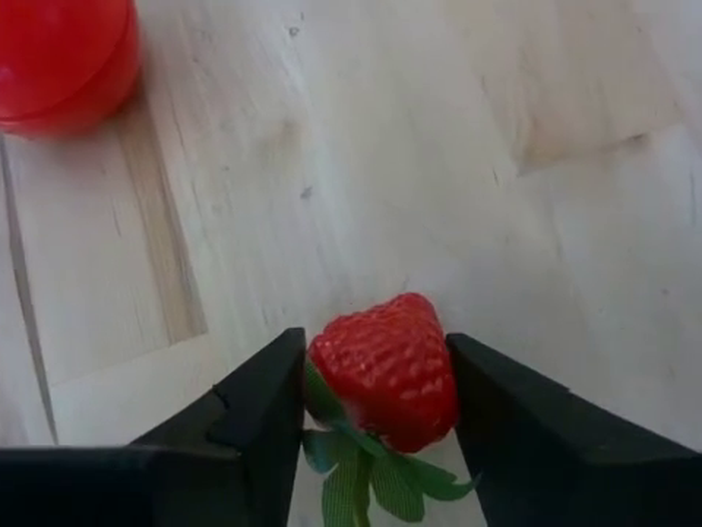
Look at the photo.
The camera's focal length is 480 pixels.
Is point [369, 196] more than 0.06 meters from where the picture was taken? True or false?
True.
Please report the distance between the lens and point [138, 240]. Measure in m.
0.122 meters from the camera.
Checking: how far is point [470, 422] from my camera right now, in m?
About 0.091 meters from the camera.
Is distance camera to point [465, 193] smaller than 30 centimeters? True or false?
True.
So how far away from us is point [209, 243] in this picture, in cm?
The camera is 12.1 centimeters from point [209, 243].
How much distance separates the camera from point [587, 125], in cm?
It's about 12.3 centimeters away.
